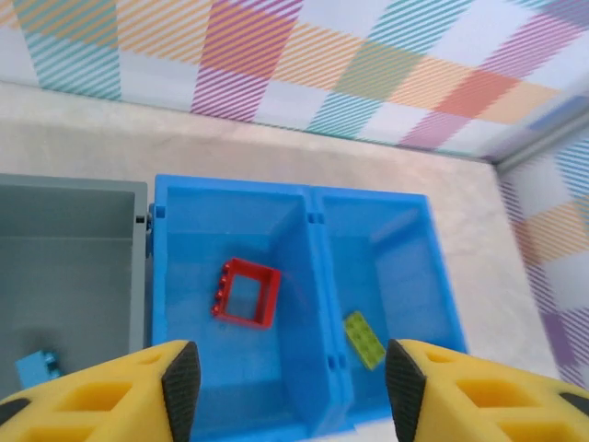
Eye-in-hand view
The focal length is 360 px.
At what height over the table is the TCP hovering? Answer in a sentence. The tips are 31.5 cm up.
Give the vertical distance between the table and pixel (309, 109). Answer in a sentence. It's 3.8 cm up.
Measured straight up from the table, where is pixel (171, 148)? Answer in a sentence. Its height is 0.0 cm.
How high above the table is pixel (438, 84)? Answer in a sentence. Its height is 12.8 cm.
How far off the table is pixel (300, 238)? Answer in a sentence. Its height is 9.6 cm.
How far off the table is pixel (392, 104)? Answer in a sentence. It's 7.5 cm up.
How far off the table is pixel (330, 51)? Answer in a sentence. It's 13.7 cm up.
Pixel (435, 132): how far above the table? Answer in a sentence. Its height is 3.5 cm.
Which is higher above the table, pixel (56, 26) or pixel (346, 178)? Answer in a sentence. Pixel (56, 26) is higher.
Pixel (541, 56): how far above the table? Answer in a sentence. It's 20.6 cm up.
